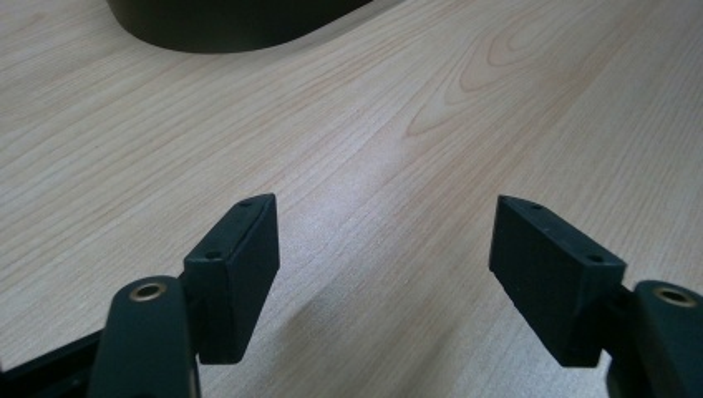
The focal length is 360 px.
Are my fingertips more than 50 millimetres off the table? no
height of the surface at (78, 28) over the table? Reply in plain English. The surface at (78, 28) is 0 millimetres above the table.
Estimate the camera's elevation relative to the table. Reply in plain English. The camera is 118 millimetres above the table.
